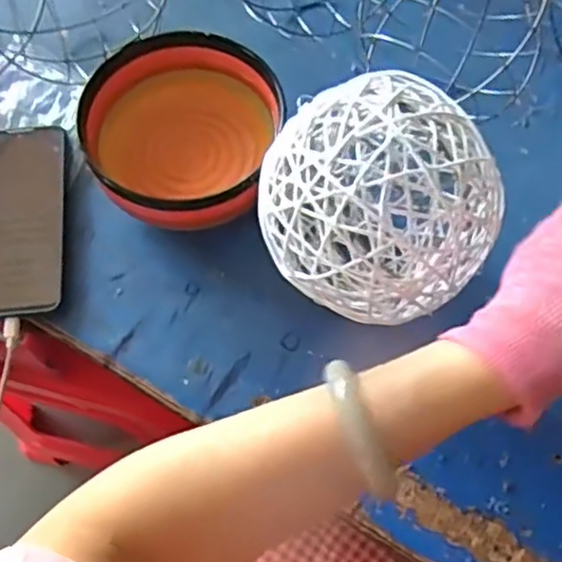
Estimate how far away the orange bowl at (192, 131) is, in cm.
51.5
